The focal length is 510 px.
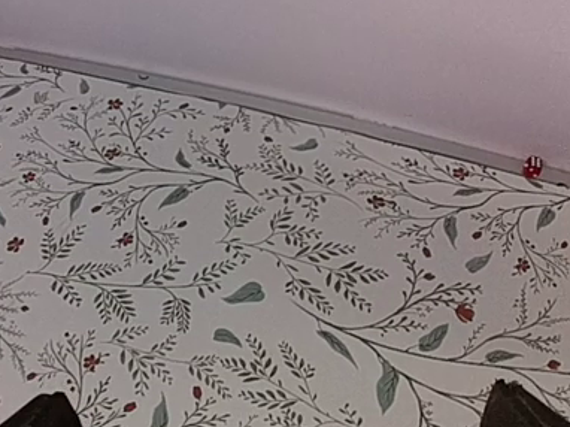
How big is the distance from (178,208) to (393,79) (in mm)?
243

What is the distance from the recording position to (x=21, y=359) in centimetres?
35.5

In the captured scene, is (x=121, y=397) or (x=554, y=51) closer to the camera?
(x=121, y=397)

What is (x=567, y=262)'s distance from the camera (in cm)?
40.7

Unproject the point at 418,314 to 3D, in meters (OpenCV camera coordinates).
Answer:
(0.104, 0.079, 0.384)

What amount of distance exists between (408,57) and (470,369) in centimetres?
28.7

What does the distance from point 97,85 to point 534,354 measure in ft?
1.712

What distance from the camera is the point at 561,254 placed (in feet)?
1.352

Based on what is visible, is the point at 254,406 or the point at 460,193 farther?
the point at 460,193

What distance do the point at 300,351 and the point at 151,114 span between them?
0.297 meters

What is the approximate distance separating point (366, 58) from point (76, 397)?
39.5 centimetres

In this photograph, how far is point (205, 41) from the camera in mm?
521

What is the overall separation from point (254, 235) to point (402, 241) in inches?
4.92

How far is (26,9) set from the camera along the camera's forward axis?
22.27 inches

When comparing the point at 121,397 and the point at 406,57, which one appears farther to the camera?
the point at 406,57

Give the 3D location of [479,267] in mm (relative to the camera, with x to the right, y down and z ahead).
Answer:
(164, 48, 407)

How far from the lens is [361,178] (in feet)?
1.528

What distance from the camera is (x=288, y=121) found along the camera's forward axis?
510 mm

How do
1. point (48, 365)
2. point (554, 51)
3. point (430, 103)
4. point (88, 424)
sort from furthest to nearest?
point (430, 103)
point (554, 51)
point (48, 365)
point (88, 424)

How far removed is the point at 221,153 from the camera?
48.5 cm

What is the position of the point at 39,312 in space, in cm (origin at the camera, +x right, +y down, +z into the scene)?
(-19.9, 8.5, 37.9)

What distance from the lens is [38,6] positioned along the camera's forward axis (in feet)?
1.822

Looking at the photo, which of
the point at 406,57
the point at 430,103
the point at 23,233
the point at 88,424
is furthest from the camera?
the point at 430,103
